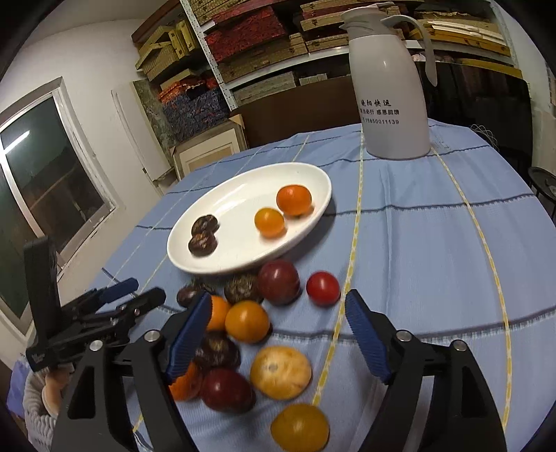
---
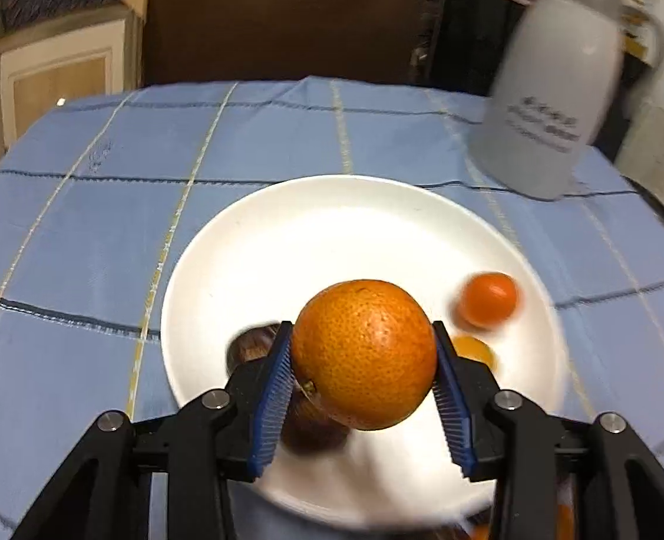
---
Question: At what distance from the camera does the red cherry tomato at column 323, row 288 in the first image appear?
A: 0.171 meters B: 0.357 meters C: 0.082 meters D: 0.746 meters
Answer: A: 0.171 meters

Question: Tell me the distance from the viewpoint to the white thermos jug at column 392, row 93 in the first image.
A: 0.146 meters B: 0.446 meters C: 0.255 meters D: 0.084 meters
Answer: C: 0.255 meters

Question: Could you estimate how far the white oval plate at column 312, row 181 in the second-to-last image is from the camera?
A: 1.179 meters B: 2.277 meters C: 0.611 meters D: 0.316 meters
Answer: D: 0.316 meters

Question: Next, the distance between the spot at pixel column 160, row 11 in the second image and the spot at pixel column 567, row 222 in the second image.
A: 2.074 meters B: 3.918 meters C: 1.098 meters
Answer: C: 1.098 meters

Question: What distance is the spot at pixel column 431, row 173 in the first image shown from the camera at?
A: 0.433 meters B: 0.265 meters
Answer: B: 0.265 meters

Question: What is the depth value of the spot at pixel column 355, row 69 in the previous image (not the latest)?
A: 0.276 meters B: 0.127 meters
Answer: A: 0.276 meters

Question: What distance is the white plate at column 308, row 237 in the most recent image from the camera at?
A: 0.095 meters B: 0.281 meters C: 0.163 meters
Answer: B: 0.281 meters

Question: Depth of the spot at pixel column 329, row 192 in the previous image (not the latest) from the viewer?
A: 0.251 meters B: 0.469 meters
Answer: A: 0.251 meters

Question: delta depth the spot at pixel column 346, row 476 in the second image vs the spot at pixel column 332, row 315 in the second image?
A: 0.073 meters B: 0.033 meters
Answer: A: 0.073 meters

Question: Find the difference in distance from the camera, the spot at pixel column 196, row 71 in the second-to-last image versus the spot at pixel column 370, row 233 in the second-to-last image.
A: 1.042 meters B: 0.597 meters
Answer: A: 1.042 meters

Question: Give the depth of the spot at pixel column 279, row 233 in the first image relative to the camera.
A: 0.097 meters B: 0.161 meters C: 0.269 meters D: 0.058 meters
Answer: C: 0.269 meters

